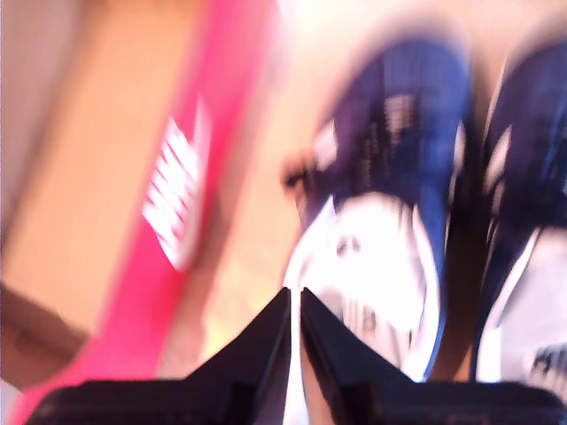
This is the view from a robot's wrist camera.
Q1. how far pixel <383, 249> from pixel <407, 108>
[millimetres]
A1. Approximately 85 millimetres.

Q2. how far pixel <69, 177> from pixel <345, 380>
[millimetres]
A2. Approximately 363 millimetres.

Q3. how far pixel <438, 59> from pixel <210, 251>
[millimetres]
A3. Approximately 202 millimetres.

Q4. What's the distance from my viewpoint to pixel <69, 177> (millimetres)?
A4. Approximately 367 millimetres.

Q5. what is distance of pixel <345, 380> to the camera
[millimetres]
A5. Approximately 77 millimetres.

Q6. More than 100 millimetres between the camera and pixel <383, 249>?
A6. Yes.

